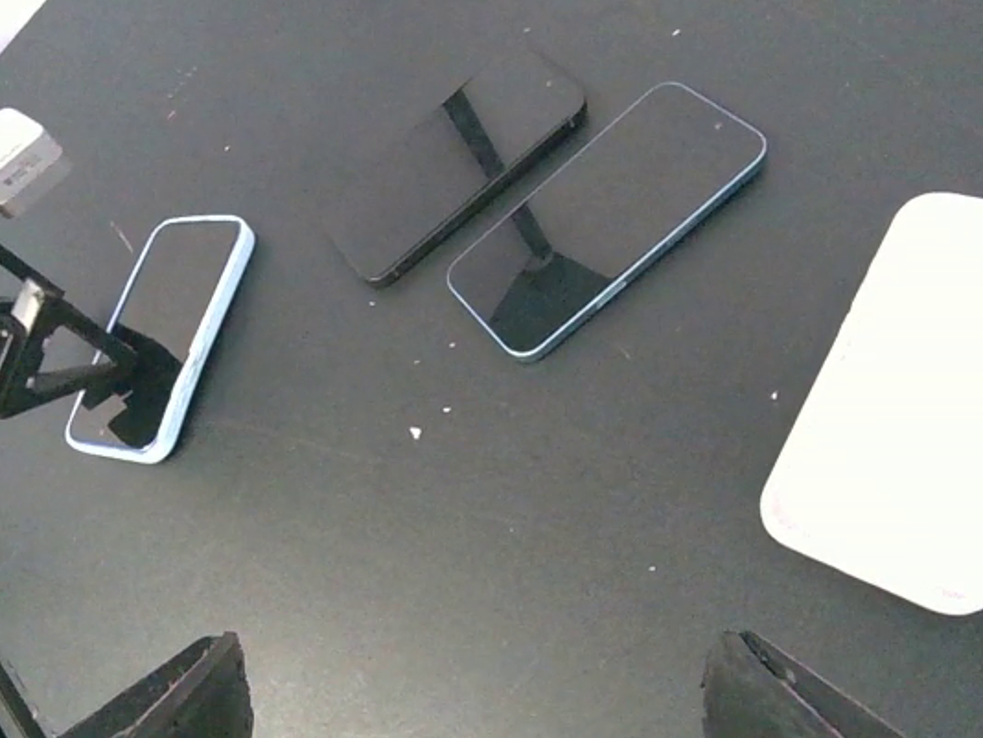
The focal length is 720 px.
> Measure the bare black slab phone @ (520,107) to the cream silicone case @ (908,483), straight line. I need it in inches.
roughly 10.2 in
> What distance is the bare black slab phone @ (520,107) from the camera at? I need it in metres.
roughly 0.378 m
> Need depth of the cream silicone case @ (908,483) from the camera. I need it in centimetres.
roughly 24.9 cm
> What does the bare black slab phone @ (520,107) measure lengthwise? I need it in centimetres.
roughly 14.9 cm
